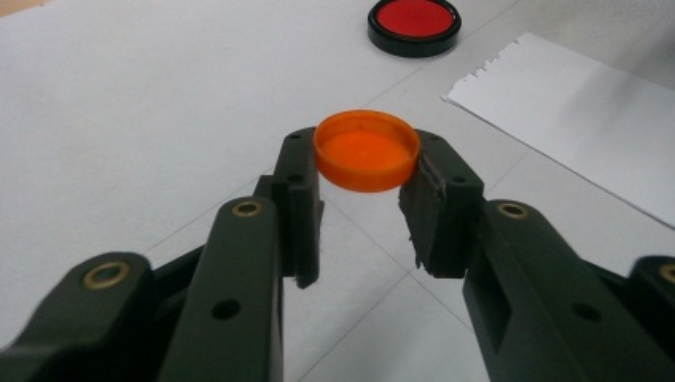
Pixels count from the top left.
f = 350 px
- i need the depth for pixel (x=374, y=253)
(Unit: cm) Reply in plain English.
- 16.2 cm.
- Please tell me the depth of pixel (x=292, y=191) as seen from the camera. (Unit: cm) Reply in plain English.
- 8.1 cm or so.
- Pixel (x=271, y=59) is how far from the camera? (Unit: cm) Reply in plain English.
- The depth is 25.3 cm.
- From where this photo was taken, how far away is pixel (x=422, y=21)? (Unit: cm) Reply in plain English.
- About 25.5 cm from the camera.
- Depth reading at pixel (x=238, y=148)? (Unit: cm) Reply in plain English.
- 20.3 cm, roughly.
